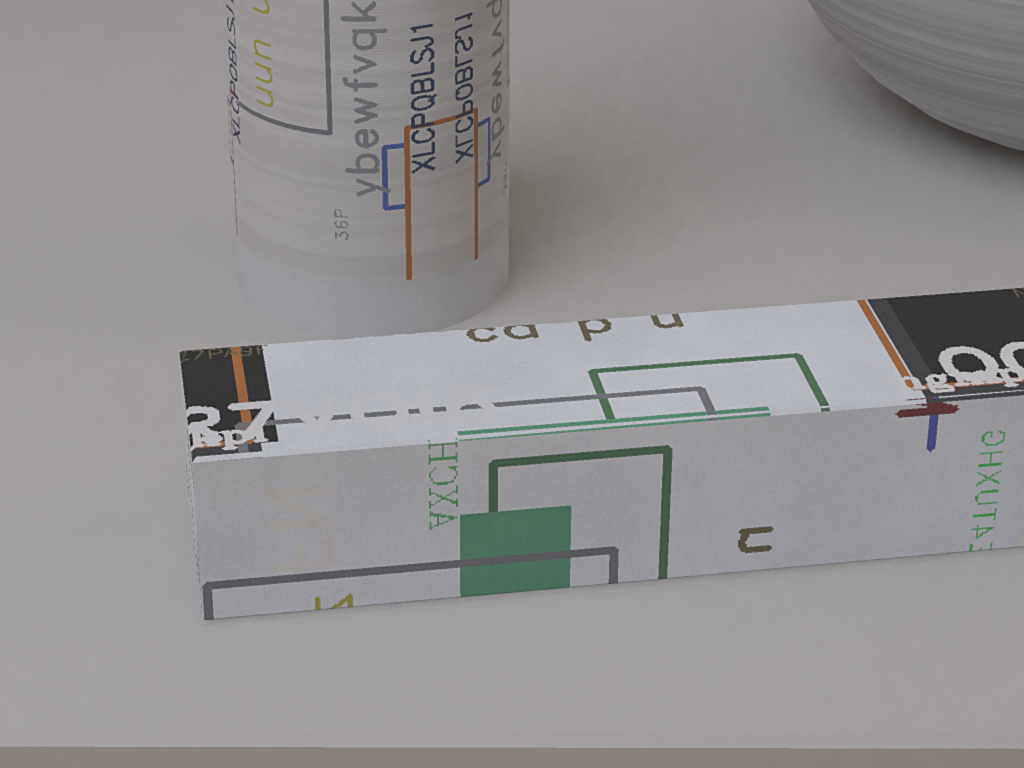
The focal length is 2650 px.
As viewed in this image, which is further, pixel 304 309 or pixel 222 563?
pixel 304 309

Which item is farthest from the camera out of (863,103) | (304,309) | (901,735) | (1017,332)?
(863,103)

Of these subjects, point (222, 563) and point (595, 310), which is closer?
point (222, 563)

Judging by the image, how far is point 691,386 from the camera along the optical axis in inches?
20.82

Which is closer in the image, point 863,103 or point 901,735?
point 901,735

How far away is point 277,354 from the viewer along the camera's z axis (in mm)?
539

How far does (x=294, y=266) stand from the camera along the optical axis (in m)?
0.618

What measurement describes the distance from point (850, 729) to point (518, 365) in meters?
0.101

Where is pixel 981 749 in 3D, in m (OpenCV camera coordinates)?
(0.087, 0.068, 0.493)

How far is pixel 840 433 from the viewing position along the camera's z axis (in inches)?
20.68

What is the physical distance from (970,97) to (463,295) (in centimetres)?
14.7

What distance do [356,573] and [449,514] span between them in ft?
0.073

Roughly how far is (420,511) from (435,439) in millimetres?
16

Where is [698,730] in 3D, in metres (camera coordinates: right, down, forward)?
(0.035, 0.064, 0.494)

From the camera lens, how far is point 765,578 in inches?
21.15

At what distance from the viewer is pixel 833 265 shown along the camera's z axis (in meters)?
0.657

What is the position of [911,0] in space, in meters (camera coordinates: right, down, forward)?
(0.099, -0.095, 0.660)

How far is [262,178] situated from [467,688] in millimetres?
159

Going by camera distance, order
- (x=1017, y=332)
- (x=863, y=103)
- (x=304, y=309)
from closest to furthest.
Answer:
(x=1017, y=332), (x=304, y=309), (x=863, y=103)

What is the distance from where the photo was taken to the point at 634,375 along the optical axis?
53.3 cm

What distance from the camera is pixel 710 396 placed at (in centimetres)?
52.5

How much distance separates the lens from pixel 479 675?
0.508m

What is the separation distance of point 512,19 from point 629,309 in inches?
7.29
